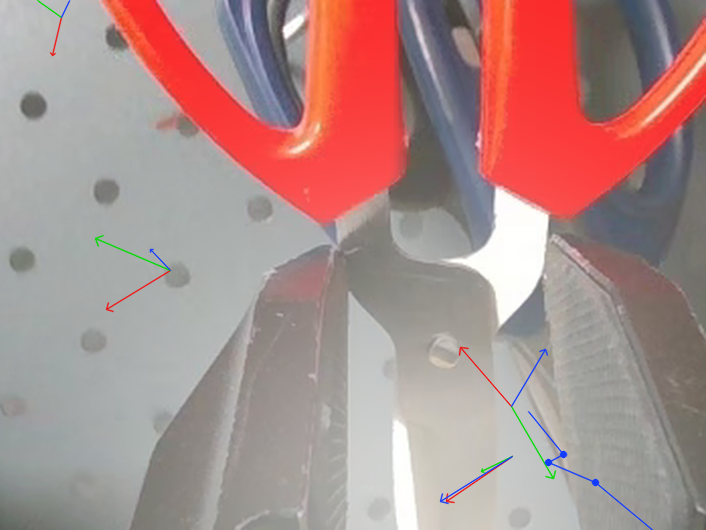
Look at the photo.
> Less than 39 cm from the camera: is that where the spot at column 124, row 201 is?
yes
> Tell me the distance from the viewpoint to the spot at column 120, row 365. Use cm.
Approximately 20.3 cm.
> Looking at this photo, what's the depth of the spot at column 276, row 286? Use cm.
The depth is 8.5 cm.
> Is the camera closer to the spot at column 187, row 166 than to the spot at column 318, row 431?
no
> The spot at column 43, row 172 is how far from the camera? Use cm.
It's roughly 19.4 cm from the lens.
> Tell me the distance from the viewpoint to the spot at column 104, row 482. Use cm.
It's roughly 20.9 cm from the lens.
